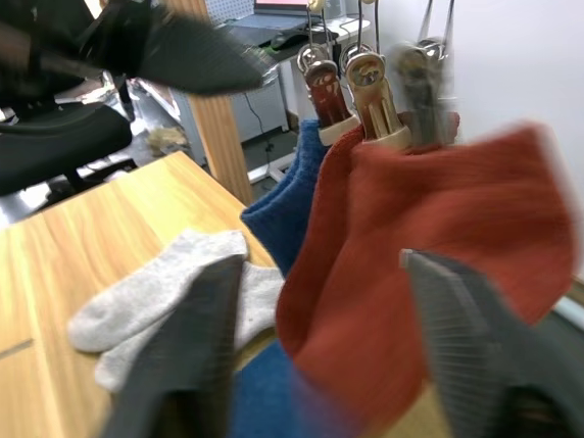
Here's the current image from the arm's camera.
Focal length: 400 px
I'd like the distance from the camera to point column 223, row 50. Answer in centimetres.

15.1 cm.

Estimate the depth separation of point column 199, row 196 relative to point column 205, row 50. Answer in centimetres.

44.4 cm.

I'm wondering how far point column 223, row 50 is from point column 52, row 419. Answer in centimetres.

36.2 cm.

Work out how far point column 21, row 242 is from the camera's viewpoint. Answer in centimetres.

56.1 cm.

depth from camera for point column 461, row 285
Answer in centimetres.

7.7 cm.

